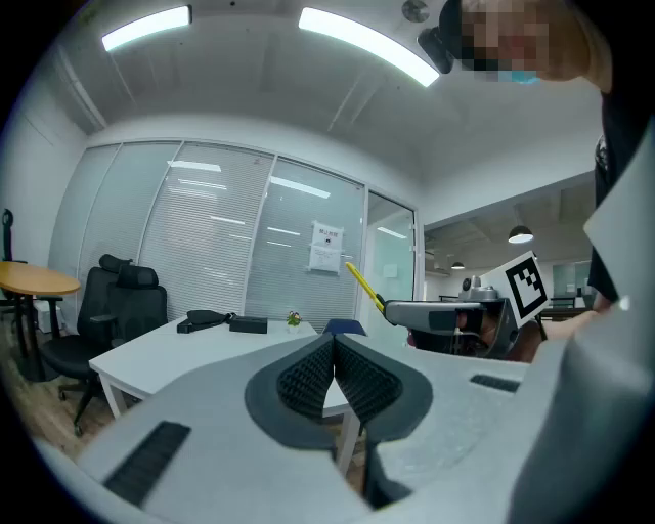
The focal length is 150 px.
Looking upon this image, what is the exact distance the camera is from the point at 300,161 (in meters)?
1.44

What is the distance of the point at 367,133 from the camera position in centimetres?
189.0

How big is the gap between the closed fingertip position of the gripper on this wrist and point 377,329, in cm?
178.3

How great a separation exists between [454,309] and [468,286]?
70 millimetres

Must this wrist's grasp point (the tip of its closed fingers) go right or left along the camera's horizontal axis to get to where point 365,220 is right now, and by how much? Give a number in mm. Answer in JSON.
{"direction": "right", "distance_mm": 402}

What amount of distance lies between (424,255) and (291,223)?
182.4cm

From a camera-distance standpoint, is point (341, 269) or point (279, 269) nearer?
point (279, 269)

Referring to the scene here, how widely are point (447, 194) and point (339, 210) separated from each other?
1.57 meters

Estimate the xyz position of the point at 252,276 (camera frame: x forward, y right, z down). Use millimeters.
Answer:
(1213, -644, 140)

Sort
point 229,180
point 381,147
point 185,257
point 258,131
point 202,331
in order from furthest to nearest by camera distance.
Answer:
point 381,147 → point 258,131 → point 229,180 → point 185,257 → point 202,331

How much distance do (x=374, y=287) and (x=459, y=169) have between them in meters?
2.00

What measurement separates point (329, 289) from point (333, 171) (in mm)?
1263

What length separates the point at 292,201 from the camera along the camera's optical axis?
140.3 centimetres

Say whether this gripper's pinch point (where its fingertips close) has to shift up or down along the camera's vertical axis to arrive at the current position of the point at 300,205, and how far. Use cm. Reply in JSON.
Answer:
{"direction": "up", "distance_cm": 58.6}

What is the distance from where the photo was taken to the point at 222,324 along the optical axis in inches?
35.03

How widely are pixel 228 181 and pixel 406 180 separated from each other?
2342 mm

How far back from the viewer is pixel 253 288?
1206 millimetres

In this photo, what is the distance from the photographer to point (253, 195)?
4.176 feet

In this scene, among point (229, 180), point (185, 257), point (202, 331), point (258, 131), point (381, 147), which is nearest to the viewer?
point (202, 331)

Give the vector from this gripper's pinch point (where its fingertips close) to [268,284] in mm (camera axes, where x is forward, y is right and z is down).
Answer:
(1145, -522, 150)

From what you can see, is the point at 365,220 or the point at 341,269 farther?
the point at 365,220

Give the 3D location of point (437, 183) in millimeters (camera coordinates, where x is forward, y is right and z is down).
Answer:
(1895, 1623, -1148)

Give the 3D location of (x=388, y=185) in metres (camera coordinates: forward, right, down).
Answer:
(1.897, 0.802, -1.010)

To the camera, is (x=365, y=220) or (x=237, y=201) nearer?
(x=237, y=201)

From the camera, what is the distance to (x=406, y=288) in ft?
6.18

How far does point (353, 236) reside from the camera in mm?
1605

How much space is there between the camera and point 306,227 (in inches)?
56.21
